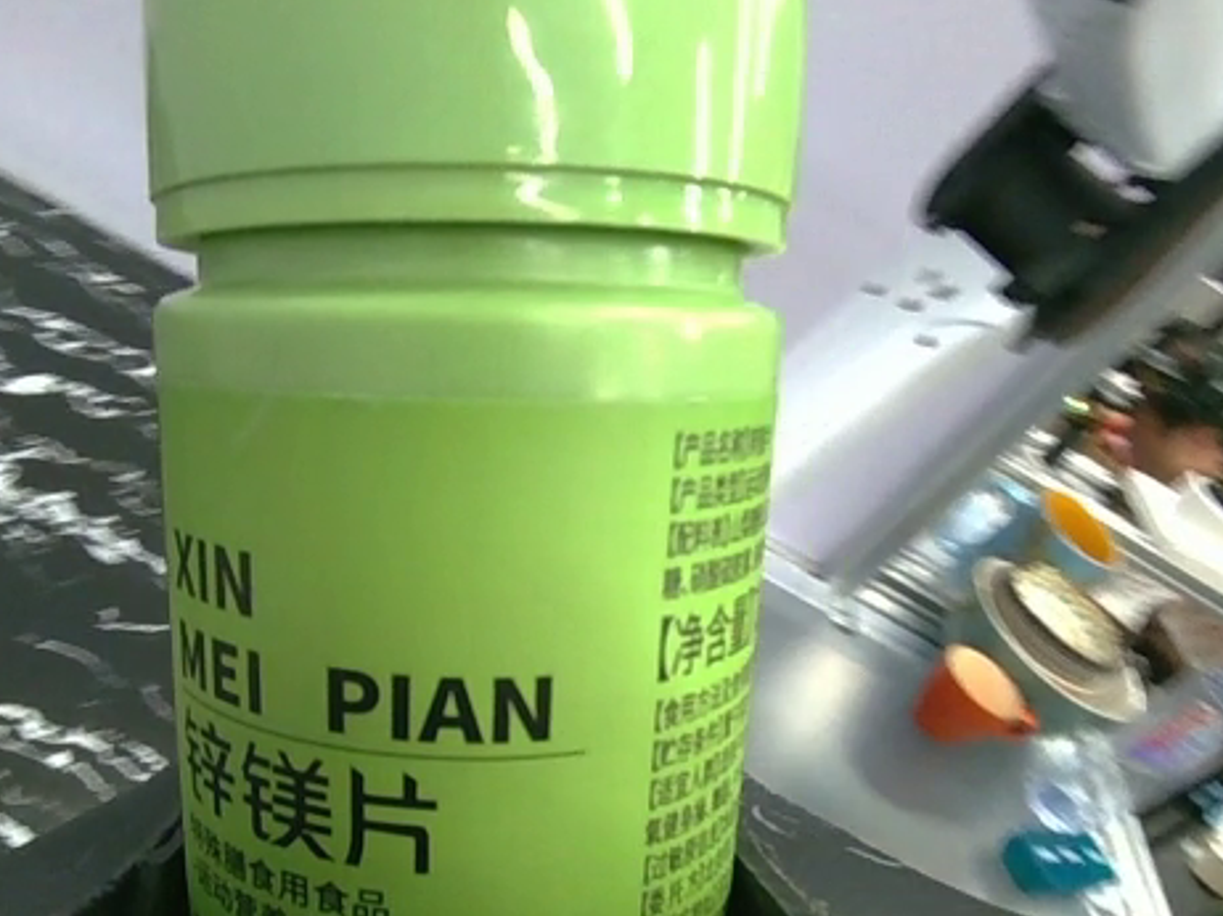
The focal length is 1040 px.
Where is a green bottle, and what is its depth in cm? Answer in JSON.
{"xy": [472, 186], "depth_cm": 5.8}
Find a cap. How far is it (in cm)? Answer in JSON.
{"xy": [348, 86], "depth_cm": 5.8}
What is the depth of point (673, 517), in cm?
6.6
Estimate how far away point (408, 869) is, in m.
0.069
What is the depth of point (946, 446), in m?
0.773
